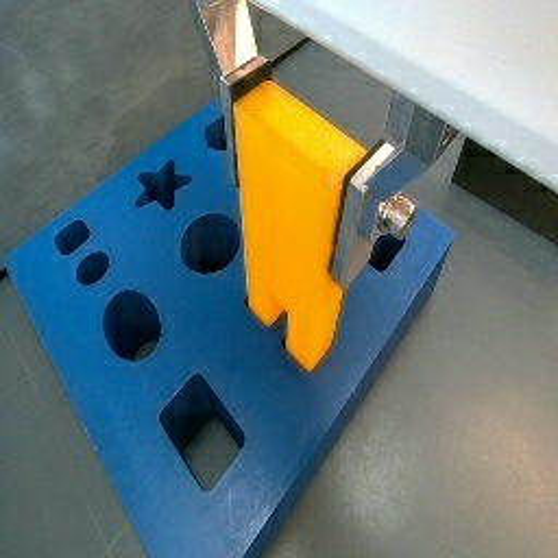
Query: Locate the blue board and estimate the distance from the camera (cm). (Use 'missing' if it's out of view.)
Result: (271, 437), 17.1 cm
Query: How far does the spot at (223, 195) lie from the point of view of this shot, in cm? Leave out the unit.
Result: 25.6
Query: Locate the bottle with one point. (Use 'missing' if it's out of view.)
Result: missing
